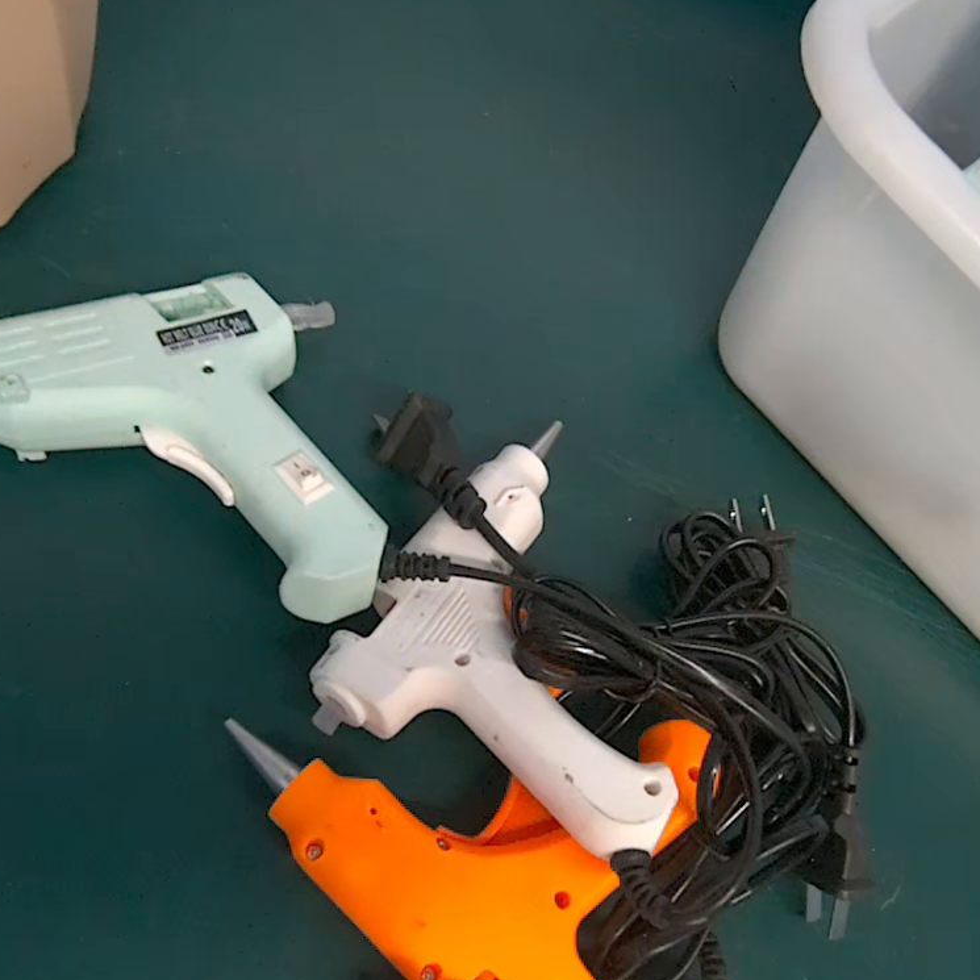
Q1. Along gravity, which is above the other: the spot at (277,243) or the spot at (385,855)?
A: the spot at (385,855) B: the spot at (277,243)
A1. A

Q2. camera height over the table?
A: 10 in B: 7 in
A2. A

